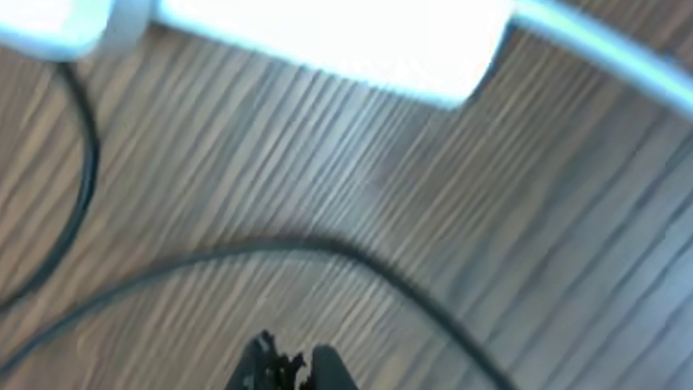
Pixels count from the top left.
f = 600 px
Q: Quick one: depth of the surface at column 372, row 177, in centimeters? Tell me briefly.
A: Relative to the camera, the surface at column 372, row 177 sits at a depth of 20.6cm.
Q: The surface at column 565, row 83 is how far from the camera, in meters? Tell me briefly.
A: The camera is separated from the surface at column 565, row 83 by 0.188m.
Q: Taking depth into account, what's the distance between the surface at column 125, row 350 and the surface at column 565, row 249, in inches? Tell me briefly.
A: The surface at column 125, row 350 and the surface at column 565, row 249 are 6.8in apart.
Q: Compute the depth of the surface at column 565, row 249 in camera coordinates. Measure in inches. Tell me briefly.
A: The camera is separated from the surface at column 565, row 249 by 7.9in.
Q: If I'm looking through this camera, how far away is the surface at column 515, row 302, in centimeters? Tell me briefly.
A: The surface at column 515, row 302 has a depth from the camera of 20.9cm.
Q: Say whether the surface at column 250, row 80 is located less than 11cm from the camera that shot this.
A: no
